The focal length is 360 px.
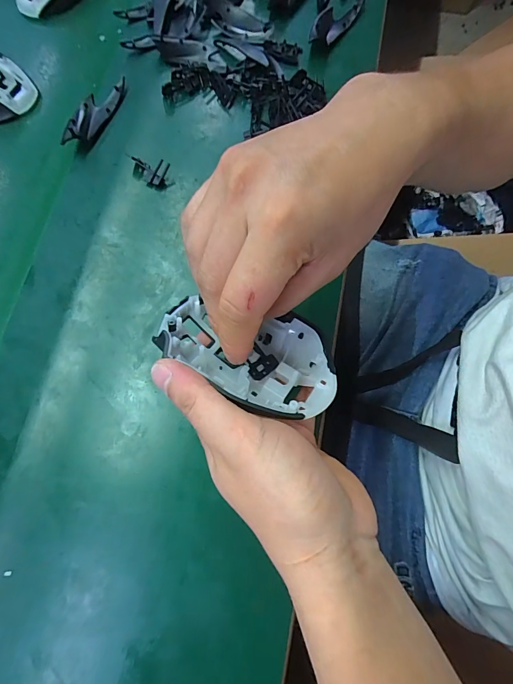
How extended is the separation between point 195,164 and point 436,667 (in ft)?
1.402

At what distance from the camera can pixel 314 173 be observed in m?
0.158

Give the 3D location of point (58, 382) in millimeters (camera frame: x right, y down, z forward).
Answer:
(-174, 36, 316)

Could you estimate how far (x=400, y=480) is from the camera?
35.9cm

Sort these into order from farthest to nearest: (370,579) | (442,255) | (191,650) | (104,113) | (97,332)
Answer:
(442,255)
(104,113)
(97,332)
(191,650)
(370,579)

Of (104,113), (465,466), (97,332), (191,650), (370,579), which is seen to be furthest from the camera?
(104,113)

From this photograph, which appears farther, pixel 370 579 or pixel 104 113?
pixel 104 113

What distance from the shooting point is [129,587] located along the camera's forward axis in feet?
0.908

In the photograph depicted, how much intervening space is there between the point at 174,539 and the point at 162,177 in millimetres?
339

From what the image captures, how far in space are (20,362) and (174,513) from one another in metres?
0.189

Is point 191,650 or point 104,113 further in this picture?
point 104,113

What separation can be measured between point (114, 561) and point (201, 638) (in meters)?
0.087

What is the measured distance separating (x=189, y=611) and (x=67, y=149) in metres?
0.439

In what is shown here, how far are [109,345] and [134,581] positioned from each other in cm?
19.2

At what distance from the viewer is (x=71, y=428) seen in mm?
308

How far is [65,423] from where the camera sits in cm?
30.8

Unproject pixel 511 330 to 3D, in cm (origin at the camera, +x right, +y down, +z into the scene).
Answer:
(21.0, -1.0, 29.7)

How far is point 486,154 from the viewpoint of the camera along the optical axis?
10.38 inches

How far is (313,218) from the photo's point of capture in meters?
0.159

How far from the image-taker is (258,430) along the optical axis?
0.172 m

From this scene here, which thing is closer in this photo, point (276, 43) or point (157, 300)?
point (157, 300)

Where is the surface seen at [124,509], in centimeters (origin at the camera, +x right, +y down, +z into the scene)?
(-10.9, 13.8, 29.5)

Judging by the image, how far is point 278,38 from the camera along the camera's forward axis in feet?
1.342
